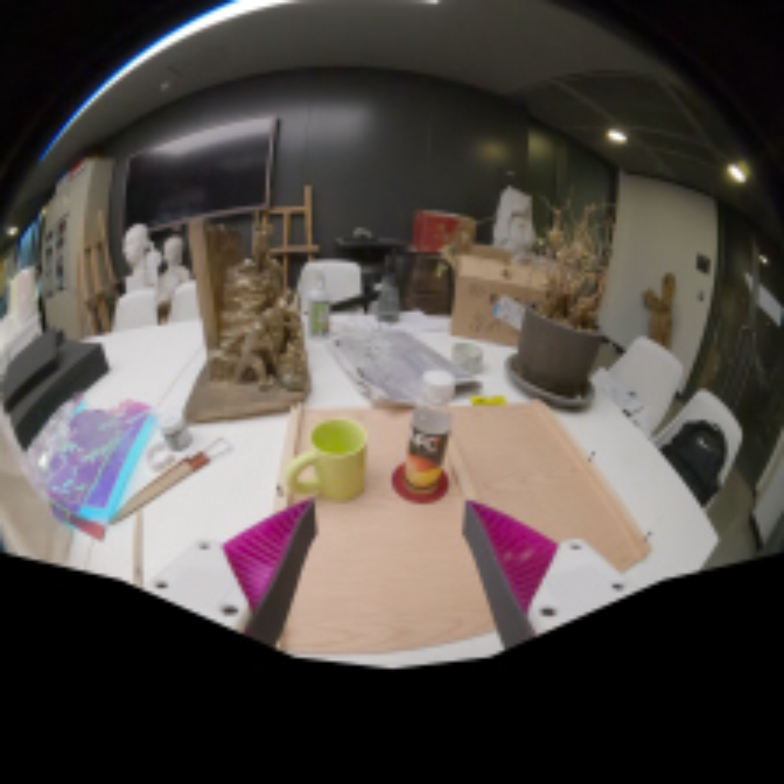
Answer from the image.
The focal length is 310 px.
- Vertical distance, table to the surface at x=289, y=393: 3.3 cm
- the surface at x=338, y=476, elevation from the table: 6.3 cm
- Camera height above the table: 37.2 cm
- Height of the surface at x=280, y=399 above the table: 3.3 cm
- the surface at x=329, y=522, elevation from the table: 0.0 cm
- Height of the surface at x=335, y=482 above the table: 5.0 cm
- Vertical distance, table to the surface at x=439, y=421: 13.6 cm
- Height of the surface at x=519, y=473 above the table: 0.0 cm
